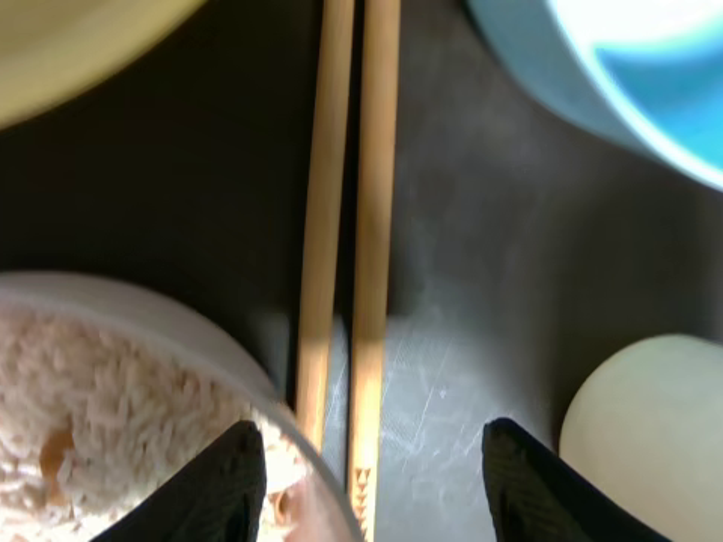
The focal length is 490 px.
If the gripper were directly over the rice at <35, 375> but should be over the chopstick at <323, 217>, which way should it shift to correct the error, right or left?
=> right
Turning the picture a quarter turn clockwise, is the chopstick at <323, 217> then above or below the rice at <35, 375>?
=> below
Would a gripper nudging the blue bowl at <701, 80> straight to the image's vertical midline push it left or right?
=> left
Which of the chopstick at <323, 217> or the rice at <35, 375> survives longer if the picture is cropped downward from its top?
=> the rice
